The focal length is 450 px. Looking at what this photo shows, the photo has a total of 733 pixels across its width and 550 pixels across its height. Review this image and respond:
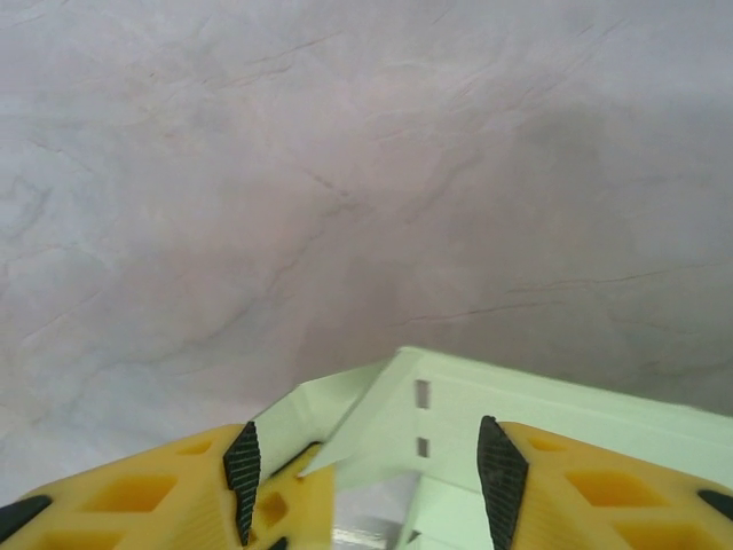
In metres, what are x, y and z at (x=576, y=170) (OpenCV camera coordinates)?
(0.080, -0.039, 0.165)

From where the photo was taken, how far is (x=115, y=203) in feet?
0.843

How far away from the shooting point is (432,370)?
175 millimetres

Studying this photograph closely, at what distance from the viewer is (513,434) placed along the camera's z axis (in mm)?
80

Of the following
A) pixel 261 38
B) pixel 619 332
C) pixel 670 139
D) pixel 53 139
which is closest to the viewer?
pixel 670 139

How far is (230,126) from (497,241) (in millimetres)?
135

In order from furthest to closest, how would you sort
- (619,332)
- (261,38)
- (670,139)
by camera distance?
(261,38) → (619,332) → (670,139)

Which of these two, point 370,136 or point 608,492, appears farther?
point 370,136

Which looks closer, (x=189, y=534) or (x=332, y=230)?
(x=189, y=534)

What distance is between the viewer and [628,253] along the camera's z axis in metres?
0.166

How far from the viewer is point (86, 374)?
310mm

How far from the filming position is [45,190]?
277 mm

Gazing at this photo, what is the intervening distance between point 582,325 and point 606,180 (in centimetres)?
5.7

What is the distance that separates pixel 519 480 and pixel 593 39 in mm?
151

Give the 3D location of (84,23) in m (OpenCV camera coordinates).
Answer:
(-0.144, -0.132, 0.232)

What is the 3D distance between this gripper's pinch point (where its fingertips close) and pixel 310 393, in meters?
0.067

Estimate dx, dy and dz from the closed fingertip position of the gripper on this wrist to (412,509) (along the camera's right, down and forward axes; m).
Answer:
(0.026, 0.086, 0.141)

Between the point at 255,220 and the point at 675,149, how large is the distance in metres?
0.176

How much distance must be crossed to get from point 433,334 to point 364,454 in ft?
0.200

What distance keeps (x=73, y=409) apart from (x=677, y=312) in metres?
0.376

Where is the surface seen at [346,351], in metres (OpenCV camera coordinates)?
(-0.007, 0.037, 0.224)

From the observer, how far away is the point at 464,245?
0.188 m

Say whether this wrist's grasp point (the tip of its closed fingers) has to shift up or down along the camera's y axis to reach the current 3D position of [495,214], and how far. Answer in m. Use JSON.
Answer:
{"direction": "up", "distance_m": 0.060}

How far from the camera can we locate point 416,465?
0.220 meters

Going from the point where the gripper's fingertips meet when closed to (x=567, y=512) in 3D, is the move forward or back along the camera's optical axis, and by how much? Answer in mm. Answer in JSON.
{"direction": "back", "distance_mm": 35}

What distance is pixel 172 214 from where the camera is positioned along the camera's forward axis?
24.3 centimetres
